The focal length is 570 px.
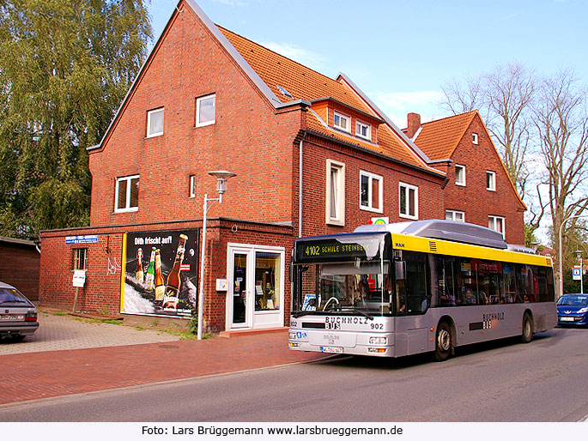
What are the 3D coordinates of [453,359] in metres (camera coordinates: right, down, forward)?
(3.71, 3.22, 13.39)

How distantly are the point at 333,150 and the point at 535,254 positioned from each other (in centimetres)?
773

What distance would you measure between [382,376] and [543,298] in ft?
33.5

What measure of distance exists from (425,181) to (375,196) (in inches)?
183

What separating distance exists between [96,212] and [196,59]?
839 cm

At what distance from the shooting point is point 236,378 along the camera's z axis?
1045 cm

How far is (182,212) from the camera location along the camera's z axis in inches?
891

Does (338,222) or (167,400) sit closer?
(167,400)

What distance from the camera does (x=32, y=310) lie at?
46.9 feet

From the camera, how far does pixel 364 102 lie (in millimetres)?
29861

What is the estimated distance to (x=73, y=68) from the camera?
2756 centimetres

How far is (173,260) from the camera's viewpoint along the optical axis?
57.6 ft

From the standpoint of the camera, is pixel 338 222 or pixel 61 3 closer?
pixel 338 222

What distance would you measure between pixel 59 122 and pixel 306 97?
12.8 meters

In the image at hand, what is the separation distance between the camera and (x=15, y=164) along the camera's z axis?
28229 mm

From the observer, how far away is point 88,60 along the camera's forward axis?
28.3 meters

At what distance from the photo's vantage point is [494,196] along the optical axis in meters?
34.7

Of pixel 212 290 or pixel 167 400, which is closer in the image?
pixel 167 400

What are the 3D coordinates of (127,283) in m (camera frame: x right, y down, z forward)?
(-5.51, 2.09, 18.91)

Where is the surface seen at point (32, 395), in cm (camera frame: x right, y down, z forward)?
(-391, 261, 850)

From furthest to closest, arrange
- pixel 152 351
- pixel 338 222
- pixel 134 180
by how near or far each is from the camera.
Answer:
pixel 134 180 → pixel 338 222 → pixel 152 351

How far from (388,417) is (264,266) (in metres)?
11.1

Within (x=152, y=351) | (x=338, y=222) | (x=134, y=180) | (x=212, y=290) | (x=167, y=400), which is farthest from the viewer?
(x=134, y=180)
